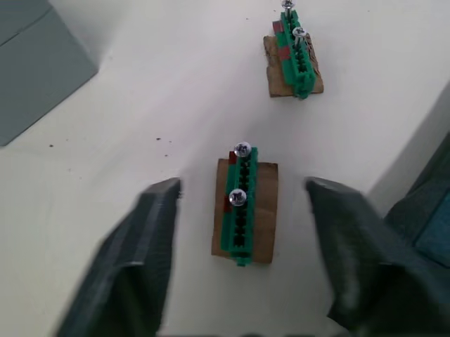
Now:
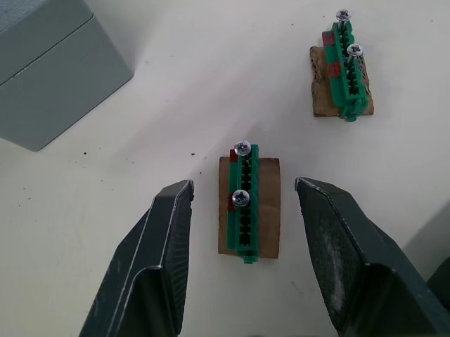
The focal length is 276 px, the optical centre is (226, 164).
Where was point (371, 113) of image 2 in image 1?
[321, 91]
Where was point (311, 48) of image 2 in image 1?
[264, 37]
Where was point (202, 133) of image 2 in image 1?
[166, 119]
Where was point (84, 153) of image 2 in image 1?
[51, 146]
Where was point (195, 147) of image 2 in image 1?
[159, 133]
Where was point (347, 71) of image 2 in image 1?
[296, 53]
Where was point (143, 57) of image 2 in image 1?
[107, 54]
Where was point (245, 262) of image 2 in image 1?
moved
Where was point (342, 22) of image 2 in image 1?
[288, 11]
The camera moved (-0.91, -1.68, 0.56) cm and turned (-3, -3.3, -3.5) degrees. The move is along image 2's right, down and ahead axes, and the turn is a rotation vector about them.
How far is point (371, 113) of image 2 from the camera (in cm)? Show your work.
Same point in image 1: (321, 91)
Lens distortion: small
Corrected for the turn = (321, 91) rotated by (3, 3.3, 3.5) degrees = (346, 80)
Disparity in y = 80 - 113 = -33 px
Pixels from centre = 80 - 164 = -84 px
Depth = (focal length * move down - pixels from centre * move ahead) / disparity = (276 * (-1.68) - (-84) * 0.56) / (-33) = (-463.68 - (-47.04)) / (-33) = -416.64 / (-33) = 12.6 cm
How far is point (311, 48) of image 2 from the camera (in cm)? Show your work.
Same point in image 1: (264, 37)
Lens distortion: small
Corrected for the turn = (264, 37) rotated by (3, 3.3, 3.5) degrees = (290, 21)
Disparity in y = 21 - 48 = -27 px
Pixels from centre = 21 - 164 = -143 px
Depth = (focal length * move down - pixels from centre * move ahead) / disparity = (276 * (-1.68) - (-143) * 0.56) / (-27) = (-463.68 - (-80.08)) / (-27) = -383.6 / (-27) = 14.2 cm
